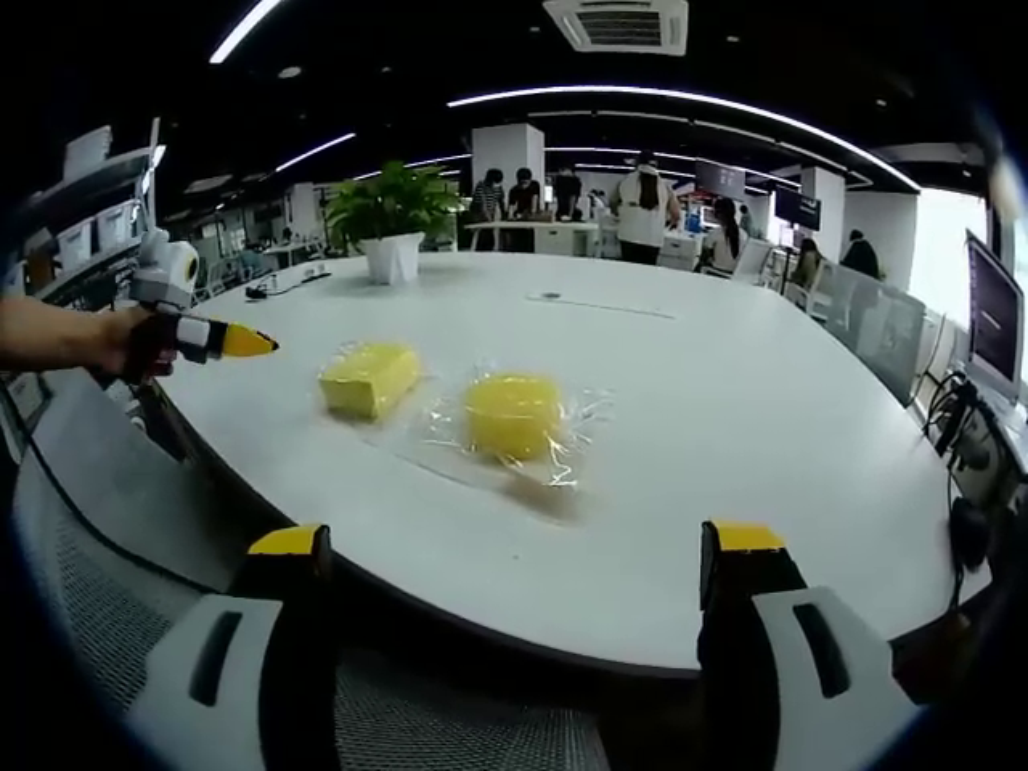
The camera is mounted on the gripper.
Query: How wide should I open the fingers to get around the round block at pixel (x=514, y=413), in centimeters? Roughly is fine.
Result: 7cm.
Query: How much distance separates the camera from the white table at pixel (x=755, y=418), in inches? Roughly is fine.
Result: 12in.
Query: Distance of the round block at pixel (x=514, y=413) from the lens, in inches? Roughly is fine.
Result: 10in.
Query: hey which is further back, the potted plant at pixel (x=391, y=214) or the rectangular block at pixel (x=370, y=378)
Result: The potted plant.
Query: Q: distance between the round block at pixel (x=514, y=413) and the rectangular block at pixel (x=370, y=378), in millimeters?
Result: 143mm.
